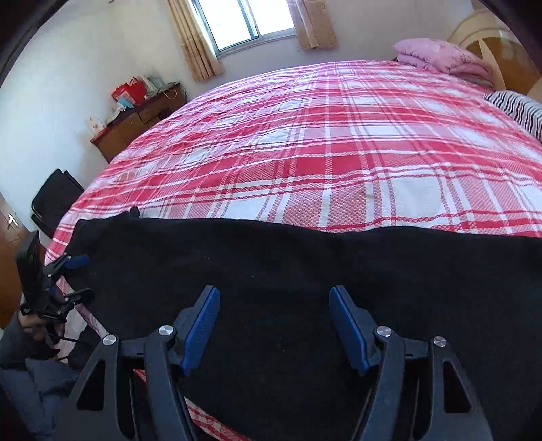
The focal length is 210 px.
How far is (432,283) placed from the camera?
9.4 centimetres

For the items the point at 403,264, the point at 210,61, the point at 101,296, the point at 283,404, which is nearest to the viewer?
the point at 283,404

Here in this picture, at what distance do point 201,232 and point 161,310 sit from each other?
82 millimetres

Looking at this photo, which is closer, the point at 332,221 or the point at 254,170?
the point at 332,221

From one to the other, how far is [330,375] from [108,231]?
0.357 m

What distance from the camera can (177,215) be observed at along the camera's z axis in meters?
0.244

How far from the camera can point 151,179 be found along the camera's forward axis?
358 mm

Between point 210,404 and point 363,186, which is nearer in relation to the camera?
point 210,404

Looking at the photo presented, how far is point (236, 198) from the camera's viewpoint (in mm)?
224

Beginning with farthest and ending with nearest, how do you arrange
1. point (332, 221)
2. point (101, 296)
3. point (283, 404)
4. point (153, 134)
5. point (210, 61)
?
point (210, 61)
point (153, 134)
point (101, 296)
point (332, 221)
point (283, 404)

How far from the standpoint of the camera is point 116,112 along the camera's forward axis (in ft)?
4.786

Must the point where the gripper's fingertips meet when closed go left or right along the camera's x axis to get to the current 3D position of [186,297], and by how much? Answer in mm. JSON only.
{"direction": "left", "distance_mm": 71}

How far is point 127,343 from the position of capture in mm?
62

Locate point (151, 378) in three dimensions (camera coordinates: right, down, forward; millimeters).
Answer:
(-37, 44, 45)

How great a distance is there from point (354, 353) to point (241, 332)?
74 millimetres

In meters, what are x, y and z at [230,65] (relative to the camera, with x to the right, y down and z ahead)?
(-0.462, -1.890, 1.748)

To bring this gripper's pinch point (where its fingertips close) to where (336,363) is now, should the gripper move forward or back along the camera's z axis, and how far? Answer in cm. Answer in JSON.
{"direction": "back", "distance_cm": 3.7}

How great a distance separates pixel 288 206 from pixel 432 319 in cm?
14.7

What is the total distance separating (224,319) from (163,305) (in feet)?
0.230

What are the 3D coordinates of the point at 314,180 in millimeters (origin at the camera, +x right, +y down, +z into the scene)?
(42, -53, 198)

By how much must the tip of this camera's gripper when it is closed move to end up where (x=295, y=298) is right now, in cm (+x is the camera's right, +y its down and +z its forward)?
(1.4, 0.3, -0.6)

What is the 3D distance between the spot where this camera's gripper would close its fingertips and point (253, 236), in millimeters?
50

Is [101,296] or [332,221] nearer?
[332,221]

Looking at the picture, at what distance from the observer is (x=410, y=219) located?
0.126 meters

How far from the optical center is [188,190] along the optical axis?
270 millimetres

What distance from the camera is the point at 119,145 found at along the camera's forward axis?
1.517 metres

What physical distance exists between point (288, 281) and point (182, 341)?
0.262 ft
